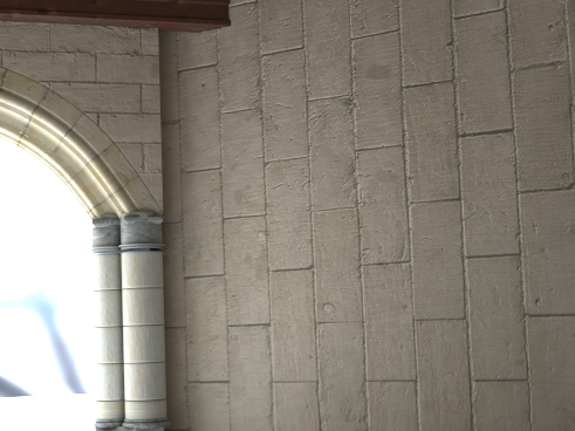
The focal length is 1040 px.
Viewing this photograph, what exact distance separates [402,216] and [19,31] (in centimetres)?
260

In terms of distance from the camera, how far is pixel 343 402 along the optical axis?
606 centimetres

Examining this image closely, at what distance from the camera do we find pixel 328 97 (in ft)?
20.6

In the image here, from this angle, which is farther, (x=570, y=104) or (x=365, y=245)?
(x=365, y=245)

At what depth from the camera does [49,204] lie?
8177mm

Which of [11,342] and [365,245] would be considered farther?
[11,342]

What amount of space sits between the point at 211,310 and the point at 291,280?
0.60 metres

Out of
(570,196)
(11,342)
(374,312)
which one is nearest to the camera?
(570,196)

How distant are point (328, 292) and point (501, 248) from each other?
1.07 m

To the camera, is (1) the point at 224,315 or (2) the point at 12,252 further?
(2) the point at 12,252

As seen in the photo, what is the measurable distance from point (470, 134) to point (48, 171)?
3.74 m

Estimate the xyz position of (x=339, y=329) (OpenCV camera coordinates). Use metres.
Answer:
(0.30, 0.68, 6.12)

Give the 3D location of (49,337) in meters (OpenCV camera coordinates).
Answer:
(-1.86, 0.96, 8.04)

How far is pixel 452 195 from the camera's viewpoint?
5.87 m

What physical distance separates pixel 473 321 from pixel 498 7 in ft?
5.70

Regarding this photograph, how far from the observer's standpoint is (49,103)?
641cm

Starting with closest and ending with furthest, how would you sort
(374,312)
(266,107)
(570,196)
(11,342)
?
1. (570,196)
2. (374,312)
3. (266,107)
4. (11,342)

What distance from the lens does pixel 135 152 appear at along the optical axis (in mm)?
6528

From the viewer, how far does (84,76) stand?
21.3 ft

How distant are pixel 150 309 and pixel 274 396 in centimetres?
94

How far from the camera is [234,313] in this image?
6463 millimetres

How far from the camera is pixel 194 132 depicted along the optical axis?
22.1 feet

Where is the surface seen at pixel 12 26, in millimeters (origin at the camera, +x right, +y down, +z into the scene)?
(-1689, -1156, 6408)
